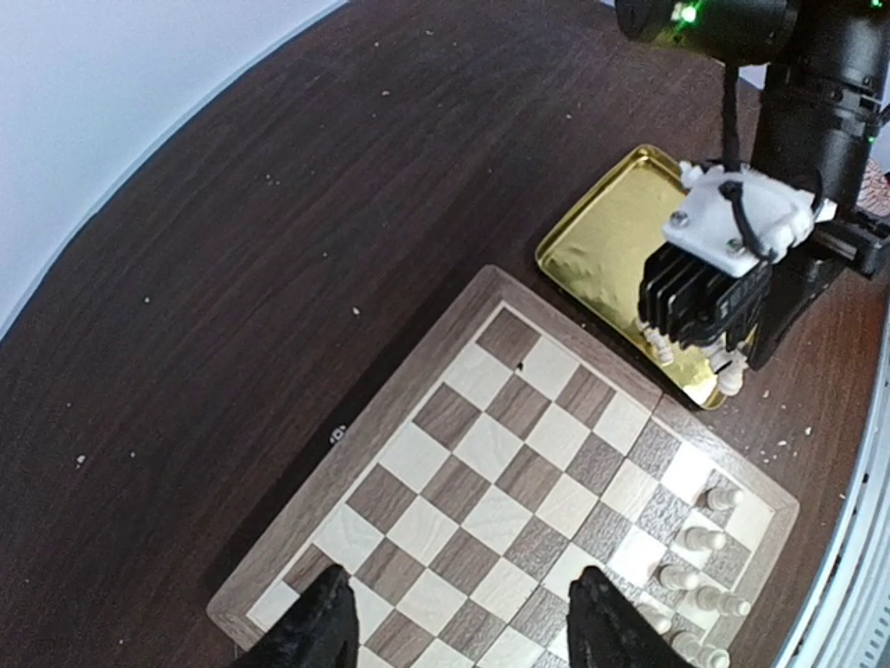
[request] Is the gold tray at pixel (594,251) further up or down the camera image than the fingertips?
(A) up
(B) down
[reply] A
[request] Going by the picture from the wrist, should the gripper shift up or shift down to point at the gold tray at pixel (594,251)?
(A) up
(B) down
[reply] A
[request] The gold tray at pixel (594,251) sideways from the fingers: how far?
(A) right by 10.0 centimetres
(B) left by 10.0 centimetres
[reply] A
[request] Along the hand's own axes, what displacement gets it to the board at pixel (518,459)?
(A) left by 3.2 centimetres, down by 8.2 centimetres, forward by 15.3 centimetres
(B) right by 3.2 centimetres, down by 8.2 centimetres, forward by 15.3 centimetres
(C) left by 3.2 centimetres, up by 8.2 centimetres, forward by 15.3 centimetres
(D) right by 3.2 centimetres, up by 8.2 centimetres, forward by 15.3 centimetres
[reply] B
